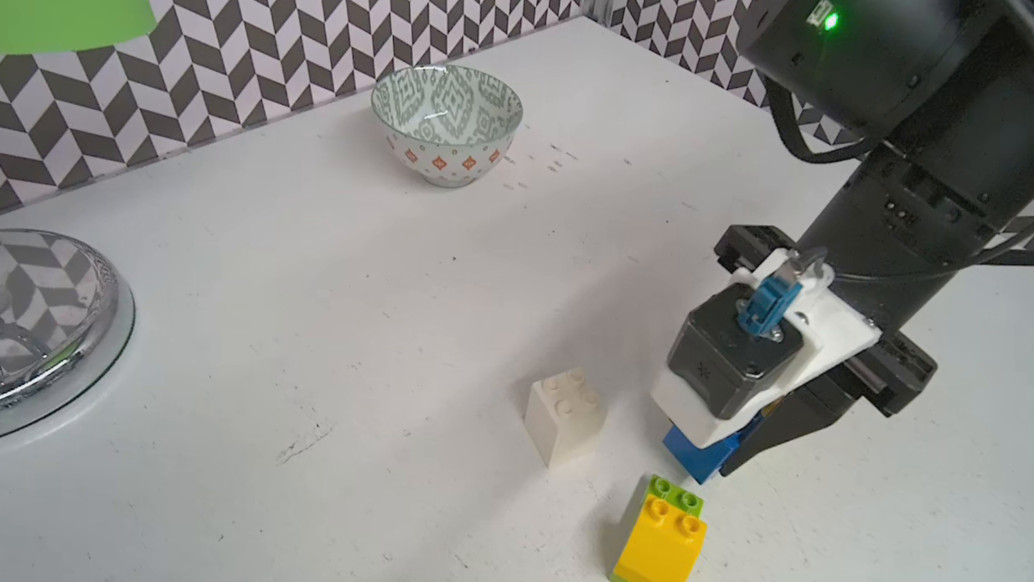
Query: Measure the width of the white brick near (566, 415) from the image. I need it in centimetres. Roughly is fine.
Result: ~4 centimetres
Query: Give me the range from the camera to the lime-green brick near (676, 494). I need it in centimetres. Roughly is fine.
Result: ~28 centimetres
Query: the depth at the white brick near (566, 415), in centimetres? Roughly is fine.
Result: ~30 centimetres
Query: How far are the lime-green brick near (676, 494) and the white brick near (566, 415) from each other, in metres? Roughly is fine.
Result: ~0.07 metres
